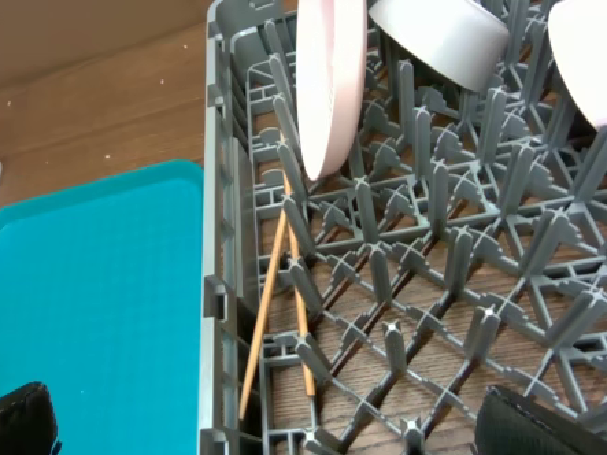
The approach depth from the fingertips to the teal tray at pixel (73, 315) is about 296 millimeters.
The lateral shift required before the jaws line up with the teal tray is 189 millimeters left.
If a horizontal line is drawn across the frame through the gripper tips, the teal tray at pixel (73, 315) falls above it.
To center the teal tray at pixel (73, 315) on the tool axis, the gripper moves 189 millimeters left and 174 millimeters down.
